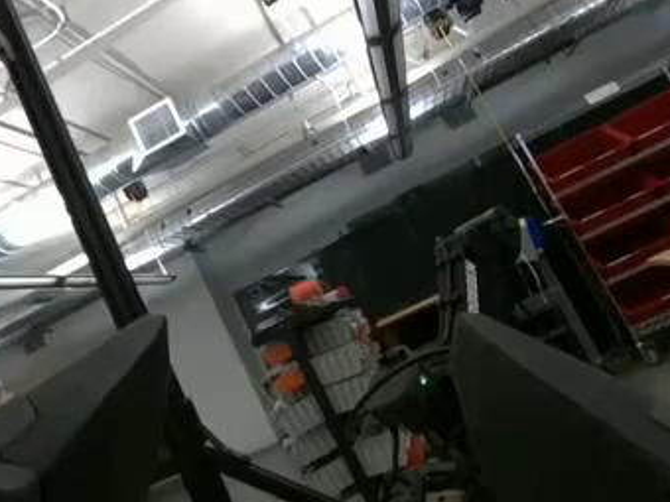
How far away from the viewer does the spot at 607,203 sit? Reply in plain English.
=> I'd say 387 cm.
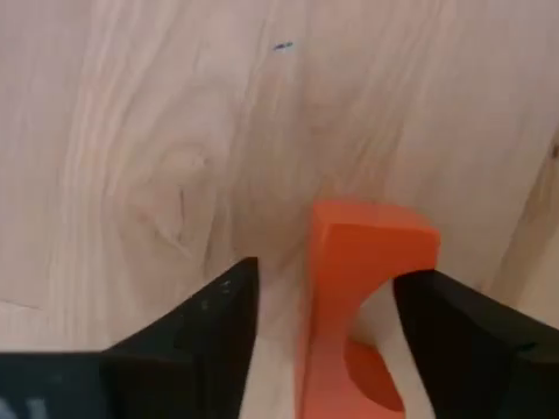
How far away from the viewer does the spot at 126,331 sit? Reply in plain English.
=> I'd say 12 cm.
